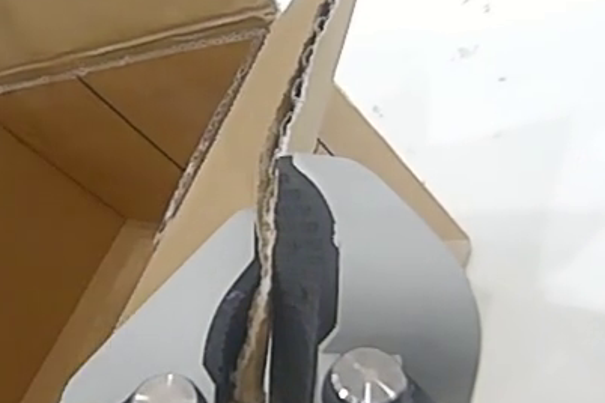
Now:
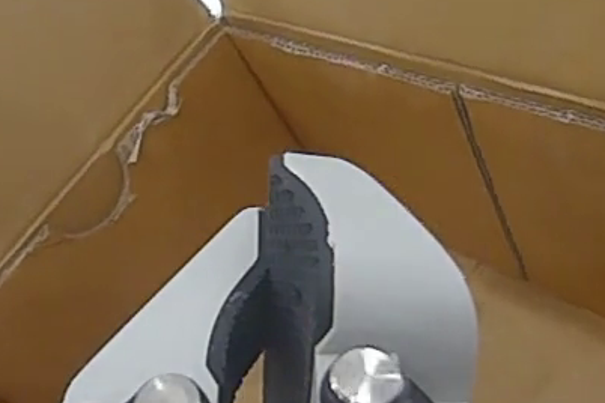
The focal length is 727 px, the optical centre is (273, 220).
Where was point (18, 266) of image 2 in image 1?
out of view
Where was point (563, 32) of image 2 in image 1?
out of view
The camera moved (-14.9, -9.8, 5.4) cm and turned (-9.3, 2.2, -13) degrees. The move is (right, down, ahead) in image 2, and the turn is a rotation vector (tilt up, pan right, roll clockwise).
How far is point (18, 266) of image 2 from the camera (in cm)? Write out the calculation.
Same point in image 1: out of view, so can't triangulate
Estimated depth: about 34.9 cm
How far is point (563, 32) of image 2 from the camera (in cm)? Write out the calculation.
Same point in image 1: out of view, so can't triangulate
Estimated depth: about 23.2 cm
